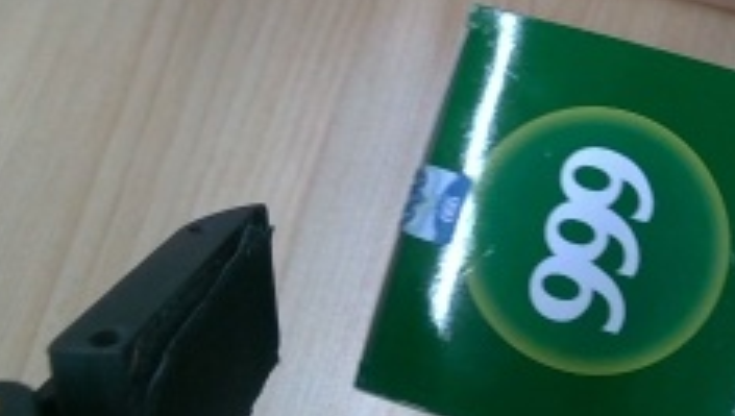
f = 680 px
From this vantage point, how far off is the green box at pixel x=589, y=248 in mm?
130 millimeters
Looking at this photo, what's the depth of pixel x=17, y=145 in mm?
251 millimeters
Say the depth of pixel x=680, y=145. Measure in mm.
129 millimeters
From where this photo was taken, how far away is pixel x=652, y=95 in mm?
132 millimeters
From where this photo was taken, how far away is pixel x=101, y=14 in mm?
253 millimeters
how far is the green box at pixel x=589, y=248 from pixel x=17, y=145 in real life
Measure in mm.
204 millimeters
